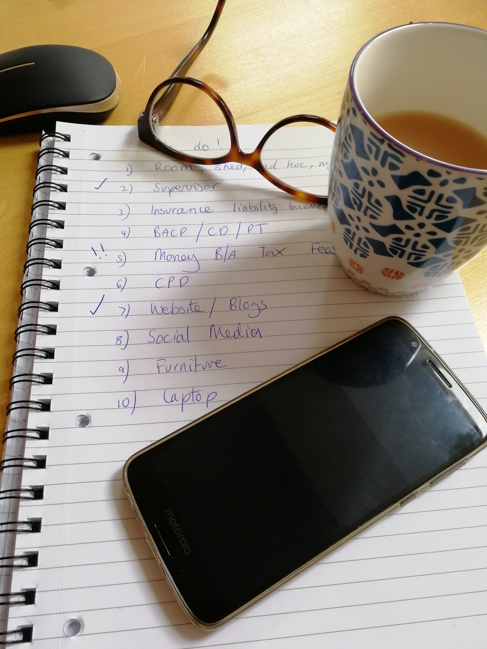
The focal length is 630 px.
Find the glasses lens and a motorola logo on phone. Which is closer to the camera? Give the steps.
Glasses lens: pixel (190, 118), depth ≈ 37.7 cm
Motorola logo on phone: pixel (177, 531), depth ≈ 25.9 cm
Depths: 25.9 < 37.7
Closer: motorola logo on phone
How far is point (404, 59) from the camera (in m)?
0.284
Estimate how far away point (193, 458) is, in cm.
27.3
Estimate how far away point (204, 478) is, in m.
0.270
